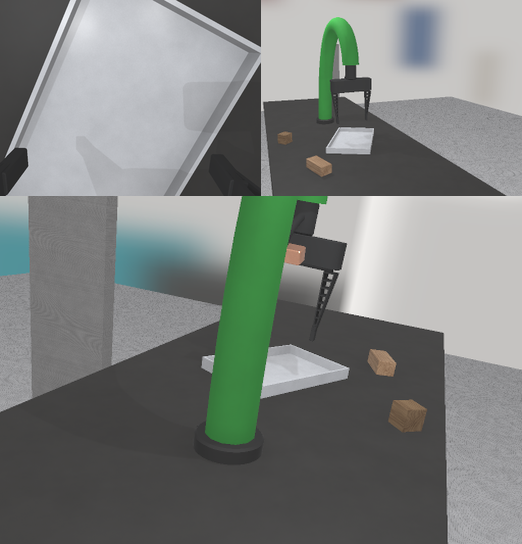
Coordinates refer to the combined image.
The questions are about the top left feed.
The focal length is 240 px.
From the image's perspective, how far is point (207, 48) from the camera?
213 mm

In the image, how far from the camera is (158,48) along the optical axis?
0.690ft

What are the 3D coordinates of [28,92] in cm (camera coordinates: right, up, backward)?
(-9.2, 0.5, -21.4)

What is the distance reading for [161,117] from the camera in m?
0.224

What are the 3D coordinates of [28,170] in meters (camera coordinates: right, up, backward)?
(-0.099, -0.070, -0.227)

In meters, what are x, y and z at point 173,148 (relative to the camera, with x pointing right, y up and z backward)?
(0.041, -0.048, -0.232)

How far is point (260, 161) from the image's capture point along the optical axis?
245 mm

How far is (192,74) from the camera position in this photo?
0.218 m

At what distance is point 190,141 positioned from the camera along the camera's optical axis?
9.13 inches

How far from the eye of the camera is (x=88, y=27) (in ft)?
0.664

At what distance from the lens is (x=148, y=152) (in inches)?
9.11

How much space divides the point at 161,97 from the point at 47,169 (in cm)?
12.9

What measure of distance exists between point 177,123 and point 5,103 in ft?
0.523

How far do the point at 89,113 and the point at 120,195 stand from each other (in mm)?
91

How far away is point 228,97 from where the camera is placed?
214 millimetres
